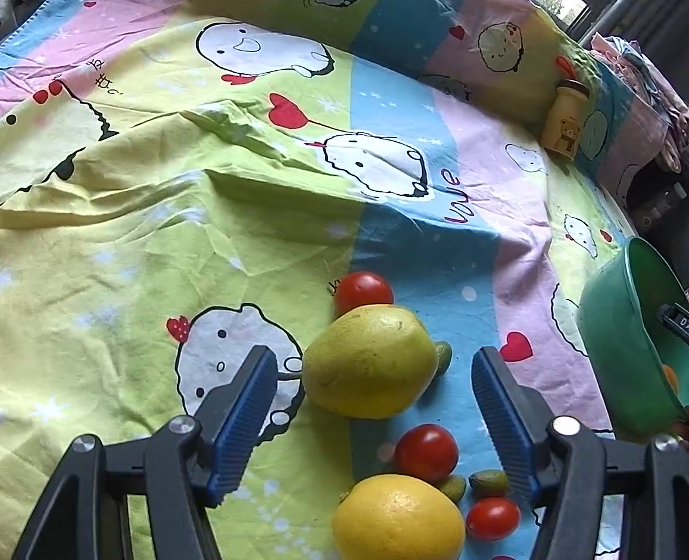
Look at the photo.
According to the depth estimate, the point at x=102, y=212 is 17.3 cm from the camera.
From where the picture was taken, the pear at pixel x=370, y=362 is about 14.6 cm away.
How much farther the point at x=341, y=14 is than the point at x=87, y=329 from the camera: 27.0 cm.
